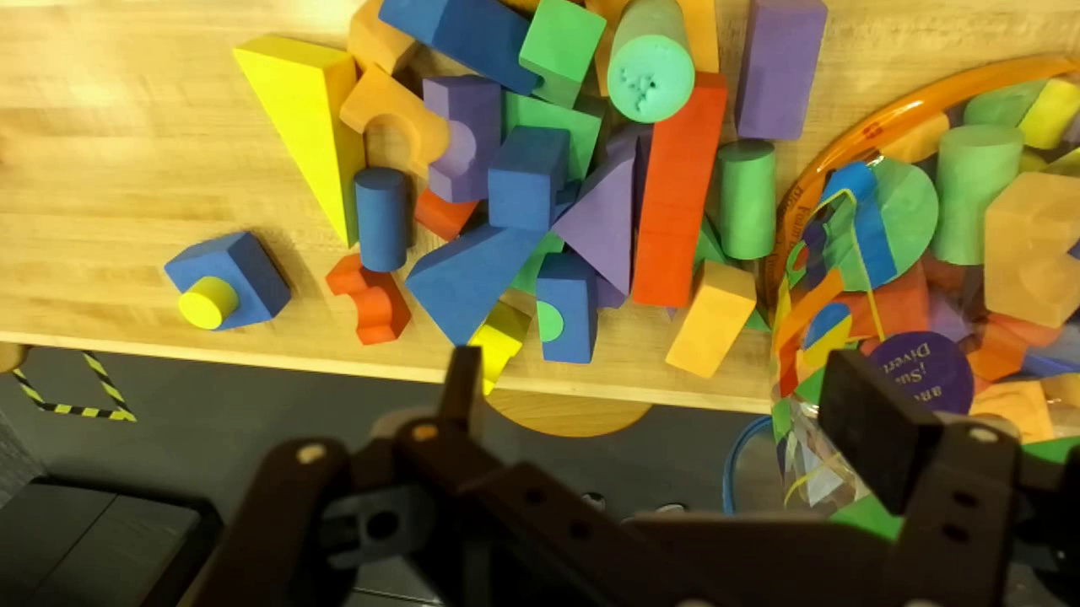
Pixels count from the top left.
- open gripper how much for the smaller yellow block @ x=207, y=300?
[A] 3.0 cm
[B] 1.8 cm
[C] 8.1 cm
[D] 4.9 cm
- D
